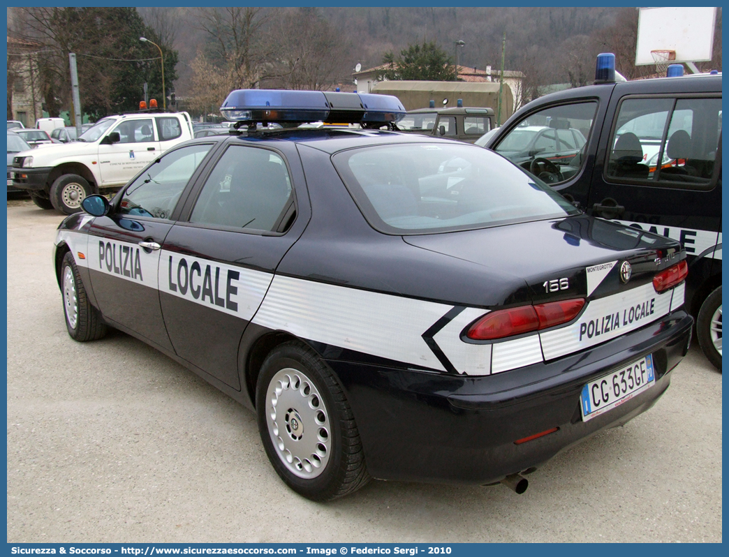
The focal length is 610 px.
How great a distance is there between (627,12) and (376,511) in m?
50.2

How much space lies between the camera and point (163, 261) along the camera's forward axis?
339 cm

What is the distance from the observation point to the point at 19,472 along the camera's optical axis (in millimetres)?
2904

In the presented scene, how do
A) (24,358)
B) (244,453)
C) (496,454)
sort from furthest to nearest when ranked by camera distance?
(24,358) > (244,453) > (496,454)

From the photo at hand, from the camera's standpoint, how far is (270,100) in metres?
3.50

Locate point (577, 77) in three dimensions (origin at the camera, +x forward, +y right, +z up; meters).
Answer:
(41.12, 14.26, 13.46)

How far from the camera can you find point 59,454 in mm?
3057

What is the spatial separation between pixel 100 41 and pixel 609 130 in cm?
4406

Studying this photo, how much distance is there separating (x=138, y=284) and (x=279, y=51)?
37.1 meters

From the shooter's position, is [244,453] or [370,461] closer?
[370,461]

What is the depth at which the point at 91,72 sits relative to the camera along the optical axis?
40562mm

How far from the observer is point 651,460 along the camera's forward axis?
2.95 m

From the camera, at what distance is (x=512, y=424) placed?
207cm

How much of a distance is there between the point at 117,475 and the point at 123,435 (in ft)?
1.34

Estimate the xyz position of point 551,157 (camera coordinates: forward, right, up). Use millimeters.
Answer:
(4859, 1485, 960)

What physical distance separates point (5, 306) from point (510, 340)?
5081 mm

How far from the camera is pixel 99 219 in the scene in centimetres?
416

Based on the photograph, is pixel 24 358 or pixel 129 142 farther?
pixel 129 142

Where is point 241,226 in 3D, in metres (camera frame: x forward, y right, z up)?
(2.99, -0.60, 0.25)

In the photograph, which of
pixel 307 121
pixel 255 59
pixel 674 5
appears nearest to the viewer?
pixel 307 121

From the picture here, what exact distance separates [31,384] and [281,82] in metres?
37.4

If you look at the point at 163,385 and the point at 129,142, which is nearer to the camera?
the point at 163,385

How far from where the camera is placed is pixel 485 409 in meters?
2.02
